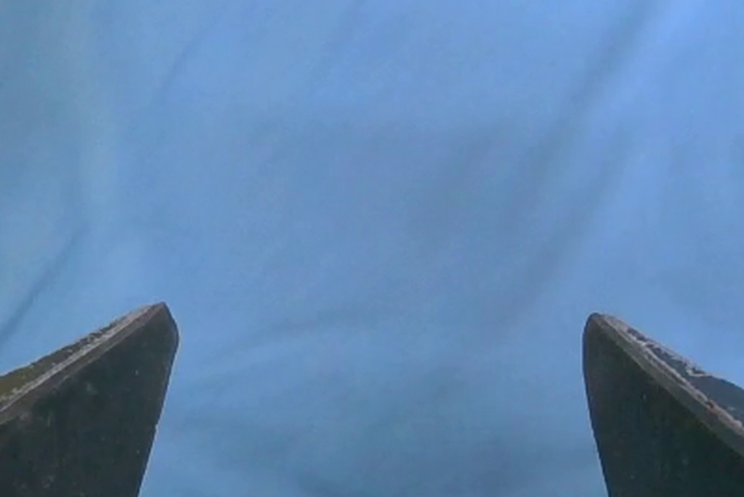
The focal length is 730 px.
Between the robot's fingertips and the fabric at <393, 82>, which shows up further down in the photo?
the robot's fingertips
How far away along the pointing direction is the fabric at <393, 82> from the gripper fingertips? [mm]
196
